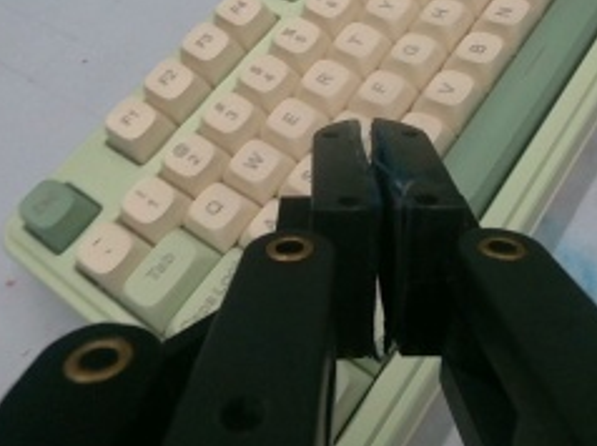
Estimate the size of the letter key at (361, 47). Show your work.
True size ≈ 1.6 cm
Edges: (340, 35), (379, 58)
Apparent size = √((379 − 340)² + (58 − 35)²) = 45 px
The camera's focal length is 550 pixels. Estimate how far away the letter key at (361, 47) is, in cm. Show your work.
Distance from the camera = focal length × true size ÷ apparent size = 550 × 1.6 ÷ 45 = 19.6 cm
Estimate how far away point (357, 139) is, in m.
0.108
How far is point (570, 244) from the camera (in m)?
0.167
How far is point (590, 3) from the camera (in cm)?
17.8
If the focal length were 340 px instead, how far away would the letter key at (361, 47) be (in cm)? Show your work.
Distance from the camera = focal length × true size ÷ apparent size = 340 × 1.6 ÷ 45 = 12.1 cm
